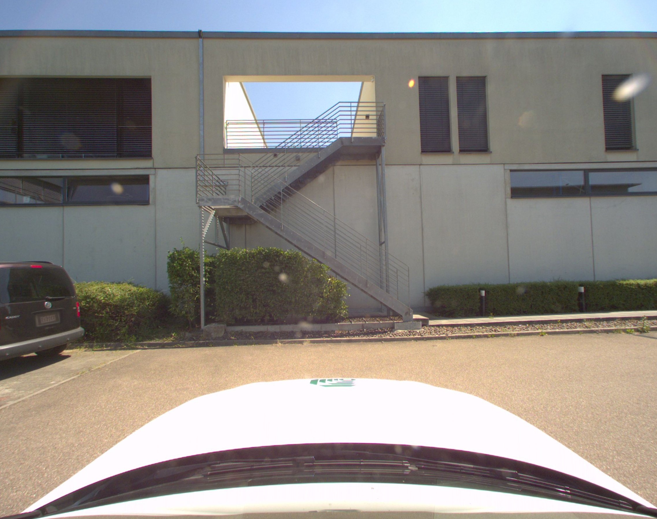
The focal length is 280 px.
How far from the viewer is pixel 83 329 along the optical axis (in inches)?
225

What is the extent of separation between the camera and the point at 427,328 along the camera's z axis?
6.72 m

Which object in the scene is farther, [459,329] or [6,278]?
[459,329]

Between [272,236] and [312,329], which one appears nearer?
[312,329]

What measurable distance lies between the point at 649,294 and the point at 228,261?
1183cm

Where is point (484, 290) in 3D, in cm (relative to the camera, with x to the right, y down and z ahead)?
(455, 89, 818)

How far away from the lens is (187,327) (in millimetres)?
7185

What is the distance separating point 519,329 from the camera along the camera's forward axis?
6623 millimetres

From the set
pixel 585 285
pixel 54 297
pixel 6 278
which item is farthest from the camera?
pixel 585 285

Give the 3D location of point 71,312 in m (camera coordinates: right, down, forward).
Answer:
(-4.97, 1.01, 5.40)

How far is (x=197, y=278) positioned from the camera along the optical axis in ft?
23.2

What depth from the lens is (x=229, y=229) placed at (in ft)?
29.5

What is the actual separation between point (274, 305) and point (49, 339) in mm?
4023

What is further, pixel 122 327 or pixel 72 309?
pixel 122 327

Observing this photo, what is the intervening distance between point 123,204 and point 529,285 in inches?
498

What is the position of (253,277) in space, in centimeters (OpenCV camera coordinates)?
(-181, 43, 674)

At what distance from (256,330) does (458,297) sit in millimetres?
5635

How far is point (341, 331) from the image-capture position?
22.4ft

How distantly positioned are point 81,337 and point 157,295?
6.22ft

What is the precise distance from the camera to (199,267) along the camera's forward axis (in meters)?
6.97

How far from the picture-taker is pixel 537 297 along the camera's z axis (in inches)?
316

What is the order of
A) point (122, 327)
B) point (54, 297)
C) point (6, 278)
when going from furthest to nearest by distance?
point (122, 327) → point (54, 297) → point (6, 278)

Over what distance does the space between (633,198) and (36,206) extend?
1969 cm
